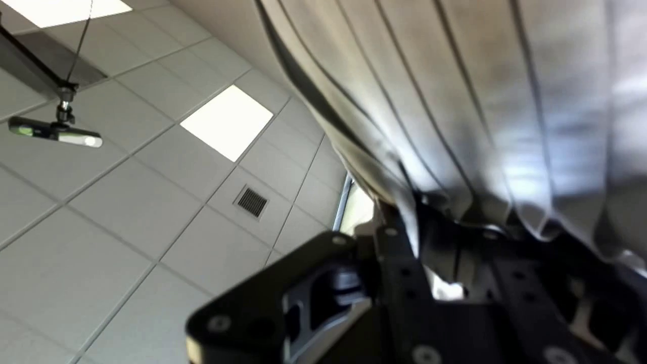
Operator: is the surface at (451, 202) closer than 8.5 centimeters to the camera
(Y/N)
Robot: N.
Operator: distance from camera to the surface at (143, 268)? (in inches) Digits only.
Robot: 74.8
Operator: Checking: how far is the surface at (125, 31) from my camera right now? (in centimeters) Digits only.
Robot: 285.2
